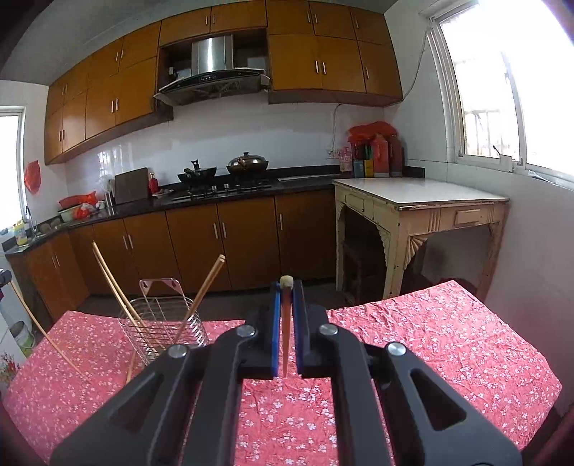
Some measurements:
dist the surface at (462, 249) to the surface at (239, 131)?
approx 1.96 metres
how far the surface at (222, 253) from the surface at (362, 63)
1.85 metres or so.
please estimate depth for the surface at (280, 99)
The surface at (280, 99) sits about 1.58 metres away.
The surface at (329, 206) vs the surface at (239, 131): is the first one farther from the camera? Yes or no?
No
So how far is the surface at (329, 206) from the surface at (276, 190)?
About 0.37 metres apart.
